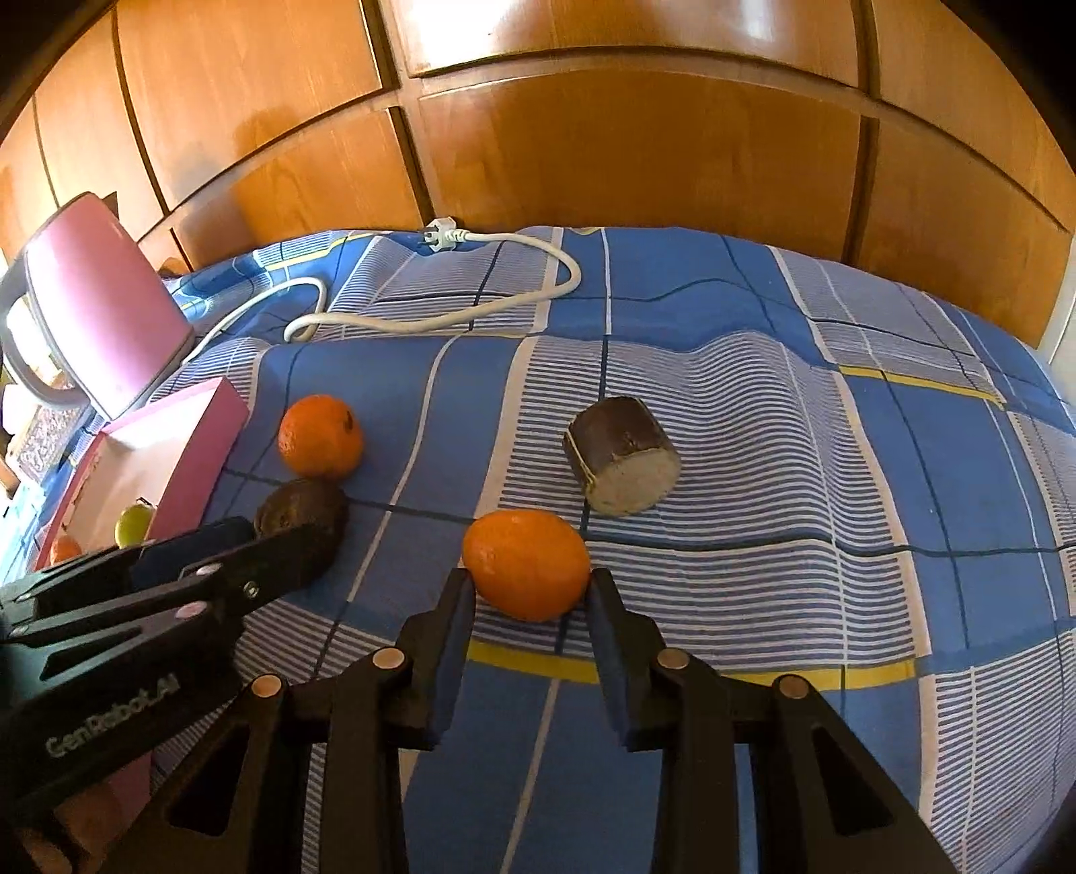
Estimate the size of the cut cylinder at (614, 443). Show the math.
Physical span ≈ 4.1 cm
Edges: (594, 403), (647, 509)
Span in pixels = √((647 - 594)² + (509 - 403)²) = 119 px
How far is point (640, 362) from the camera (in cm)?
18.3
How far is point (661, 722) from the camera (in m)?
0.063
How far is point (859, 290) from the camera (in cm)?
21.1
